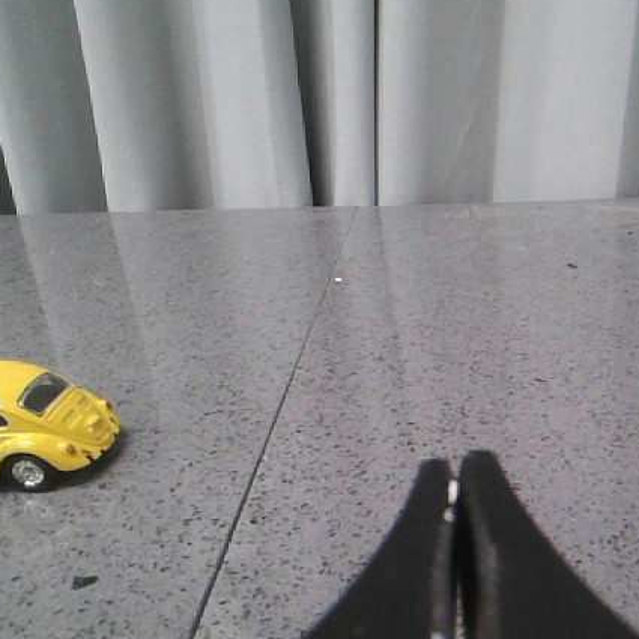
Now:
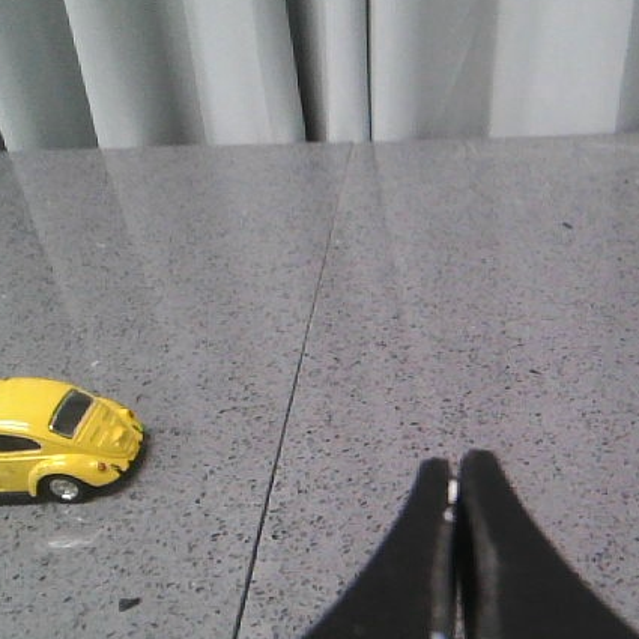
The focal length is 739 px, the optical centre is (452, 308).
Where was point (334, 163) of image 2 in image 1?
[339, 221]
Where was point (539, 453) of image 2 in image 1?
[546, 448]
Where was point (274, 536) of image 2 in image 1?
[252, 521]
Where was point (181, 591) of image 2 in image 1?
[143, 571]
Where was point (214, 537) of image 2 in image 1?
[186, 522]
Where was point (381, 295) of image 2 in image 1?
[380, 319]
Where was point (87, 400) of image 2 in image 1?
[63, 385]
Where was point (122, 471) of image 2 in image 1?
[93, 458]
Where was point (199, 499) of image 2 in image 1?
[173, 488]
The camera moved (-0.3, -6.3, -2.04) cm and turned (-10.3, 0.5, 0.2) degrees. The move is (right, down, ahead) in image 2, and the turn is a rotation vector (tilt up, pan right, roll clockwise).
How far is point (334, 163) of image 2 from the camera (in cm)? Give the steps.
In image 1: (339, 221)
Lens distortion: small
With the camera's turn undone = (339, 221) rotated by (10.3, -0.5, -0.2) degrees = (327, 82)
Disparity in y = 82 - 163 = -81 px
Pixels from centre = 82 - 308 = -226 px
Depth = (focal length · move down - pixels from centre · move ahead) / disparity = (739 · (-6.3) - (-226) · (-2.04)) / (-81) = (-4655.7 - 461.04) / (-81) = -5116.74 / (-81) = 63.2 cm
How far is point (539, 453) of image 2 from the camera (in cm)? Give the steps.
In image 1: (546, 448)
Lens distortion: small
With the camera's turn undone = (546, 448) rotated by (10.3, -0.5, -0.2) degrees = (538, 313)
Disparity in y = 313 - 453 = -140 px
Pixels from centre = 313 - 308 = 5 px
Depth = (focal length · move down - pixels from centre · move ahead) / disparity = (739 · (-6.3) - 5 · (-2.04)) / (-140) = (-4655.7 - (-10.2)) / (-140) = -4645.5 / (-140) = 33.2 cm
